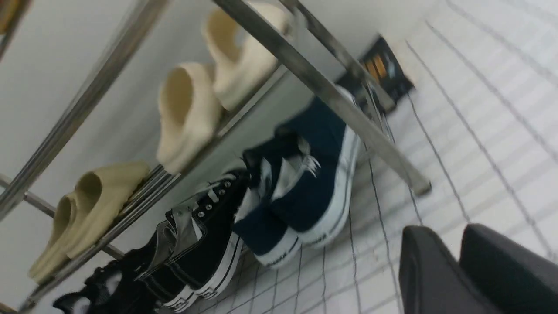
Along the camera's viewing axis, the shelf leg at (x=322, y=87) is 41.2 cm out.
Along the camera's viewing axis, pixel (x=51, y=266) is 71.5 cm out.
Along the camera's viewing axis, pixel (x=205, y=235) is 62.1 cm out.
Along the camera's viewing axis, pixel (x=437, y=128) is 49.0 cm out.
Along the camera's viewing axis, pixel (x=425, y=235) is 11.1 cm out.
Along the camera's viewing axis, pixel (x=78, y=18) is 76.7 cm out.
